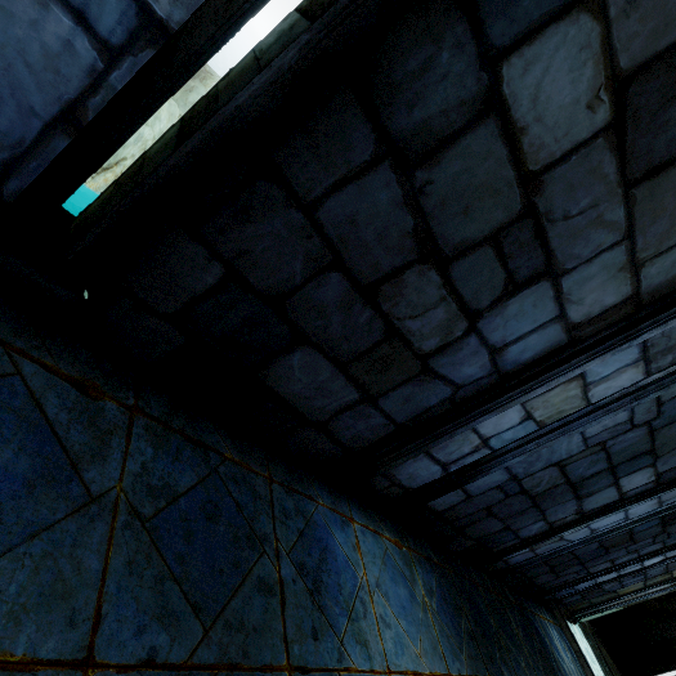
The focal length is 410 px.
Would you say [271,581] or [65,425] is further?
[271,581]

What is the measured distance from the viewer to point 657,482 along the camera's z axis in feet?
17.2

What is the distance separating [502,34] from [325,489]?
300 centimetres

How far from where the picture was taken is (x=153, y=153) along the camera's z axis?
194cm

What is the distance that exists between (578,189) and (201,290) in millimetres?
1973

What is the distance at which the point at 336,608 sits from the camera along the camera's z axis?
256 cm

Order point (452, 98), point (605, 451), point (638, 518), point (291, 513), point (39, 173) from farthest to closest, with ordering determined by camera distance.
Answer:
point (638, 518)
point (605, 451)
point (291, 513)
point (452, 98)
point (39, 173)

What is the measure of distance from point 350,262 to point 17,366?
1554 millimetres

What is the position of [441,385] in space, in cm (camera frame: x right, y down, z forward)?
(74, 35, 300)

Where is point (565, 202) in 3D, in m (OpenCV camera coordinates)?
(1.17, -0.69, 2.20)

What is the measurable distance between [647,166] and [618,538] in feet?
22.1

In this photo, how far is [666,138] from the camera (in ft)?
6.82

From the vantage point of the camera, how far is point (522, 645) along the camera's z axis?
5778 millimetres

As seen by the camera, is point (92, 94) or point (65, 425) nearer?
point (92, 94)

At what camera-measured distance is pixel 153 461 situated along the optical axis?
1.96m

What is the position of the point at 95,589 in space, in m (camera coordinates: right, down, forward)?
(-0.87, 0.90, 1.41)

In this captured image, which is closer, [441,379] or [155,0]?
[155,0]

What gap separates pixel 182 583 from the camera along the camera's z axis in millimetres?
1714

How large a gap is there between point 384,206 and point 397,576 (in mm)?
3161

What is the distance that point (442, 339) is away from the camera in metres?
2.69

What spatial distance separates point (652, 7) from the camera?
1.70 meters

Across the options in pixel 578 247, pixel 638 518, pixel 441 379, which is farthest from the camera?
pixel 638 518

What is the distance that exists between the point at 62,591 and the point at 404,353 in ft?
6.80
